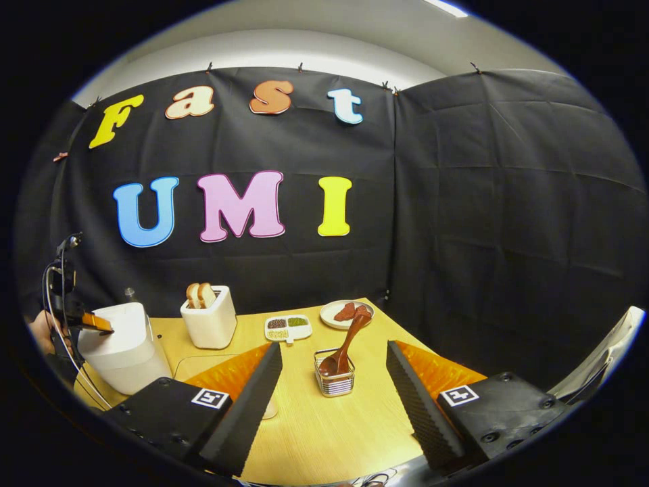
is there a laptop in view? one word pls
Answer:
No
Range to the point at pixel (351, 335)?
Answer:
About 43.0 cm.
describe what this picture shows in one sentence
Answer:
A fisheye view past two black-and-orange gripper fingers of a light wood table with a toaster holding bread, a small wire basket with a brown utensil, a sectioned dish and a plate, in front of a black curtain with colorful letters.
I need the actual distance from the point at pixel (351, 335) to pixel (472, 310), not the on-screen one.
Answer:
About 69.6 cm.
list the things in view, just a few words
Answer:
gripper fingers, toaster with bread, white bin-like container, sectioned dish, plate, wire basket, brown utensil, table, black curtain, colorful letters
